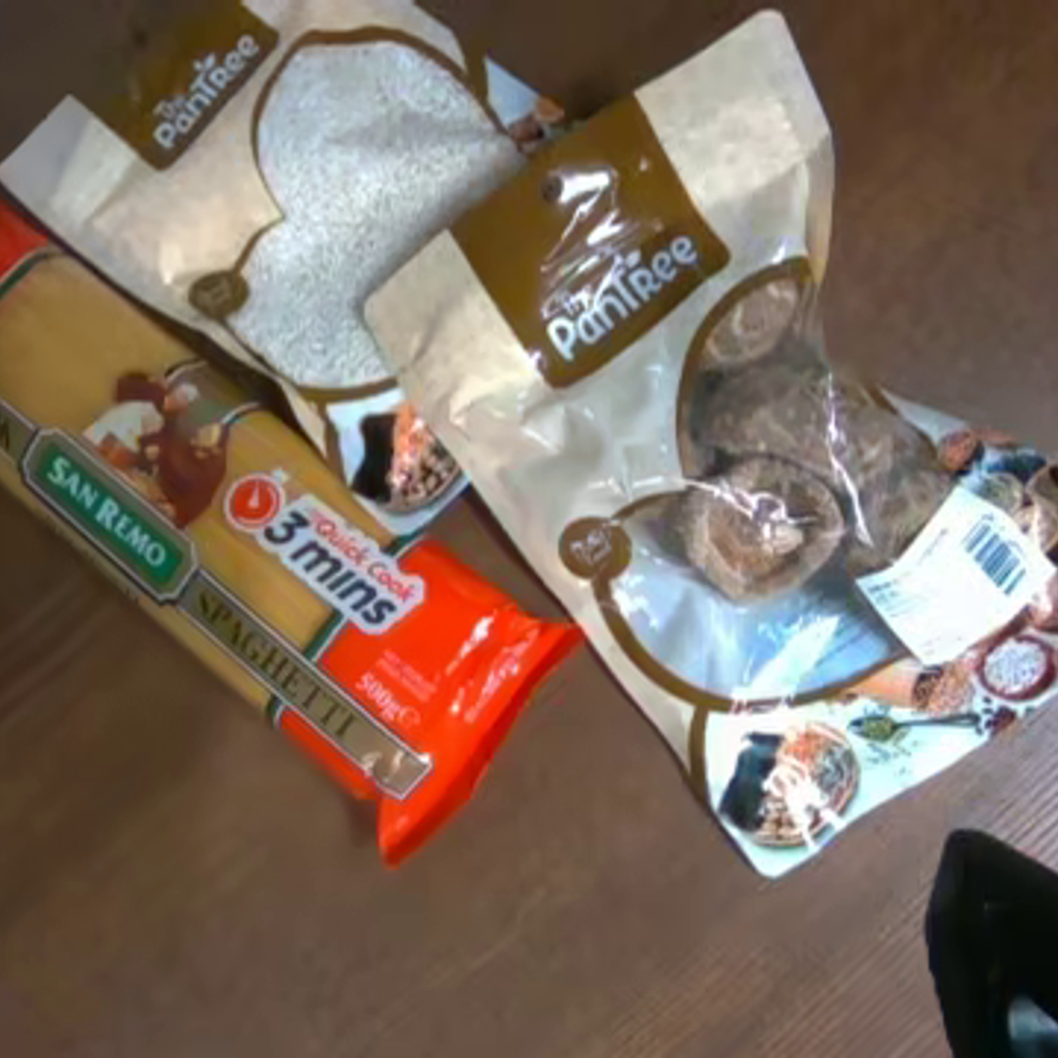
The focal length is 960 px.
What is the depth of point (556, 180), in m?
0.293
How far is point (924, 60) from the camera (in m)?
0.328
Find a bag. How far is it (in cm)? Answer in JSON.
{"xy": [839, 574], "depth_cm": 29.9}
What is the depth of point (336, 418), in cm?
33.2
